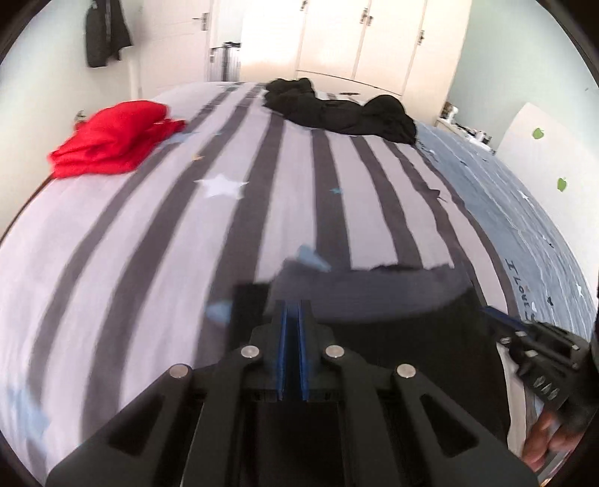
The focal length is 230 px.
Query: Guess how far the red garment located at (112,138) is from the lens. Answer in centimeters.
Result: Relative to the camera, the red garment located at (112,138) sits at a depth of 28.3 cm.
Query: Guess how far the grey waistband located at (374,288) is from the lens. Answer in centimeters.
Result: Relative to the camera, the grey waistband located at (374,288) sits at a depth of 18.7 cm.
Query: Guess how far pixel (325,116) is from the lens. Answer in centimeters.
Result: Relative to the camera, pixel (325,116) sits at a depth of 51.6 cm.
Query: Guess how far pixel (360,146) is from the lens. Answer in centimeters.
Result: Relative to the camera, pixel (360,146) sits at a depth of 48.5 cm.
Query: Guess how far pixel (434,116) is from the lens. Answer in centimeters.
Result: Relative to the camera, pixel (434,116) sits at a depth of 137.4 cm.
Query: Guess how far pixel (209,100) is from the lens. Answer in centimeters.
Result: Relative to the camera, pixel (209,100) sits at a depth of 61.0 cm.
